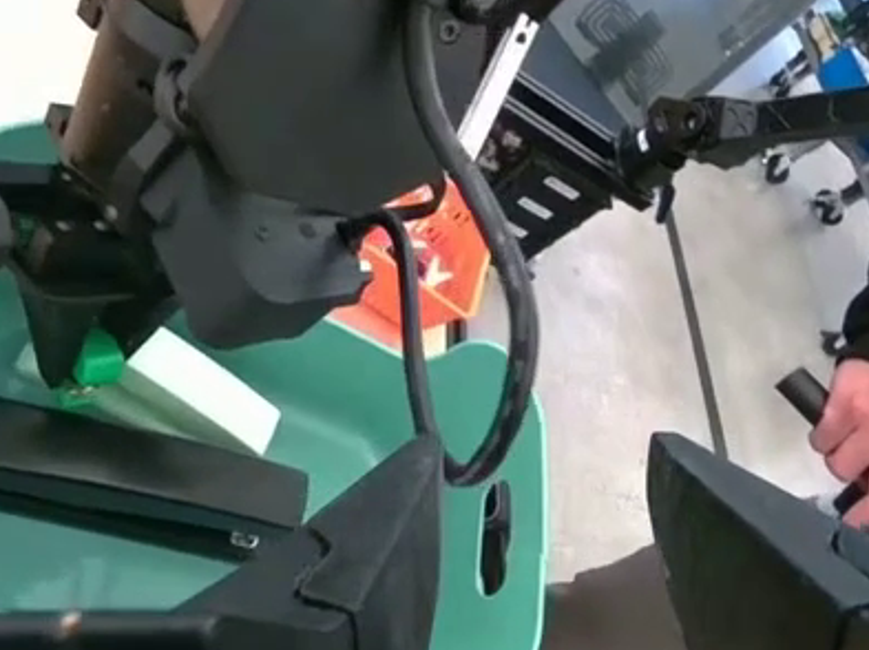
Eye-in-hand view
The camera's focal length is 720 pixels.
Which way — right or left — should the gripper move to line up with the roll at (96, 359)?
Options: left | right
left
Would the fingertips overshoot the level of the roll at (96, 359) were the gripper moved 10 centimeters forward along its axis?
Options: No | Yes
No
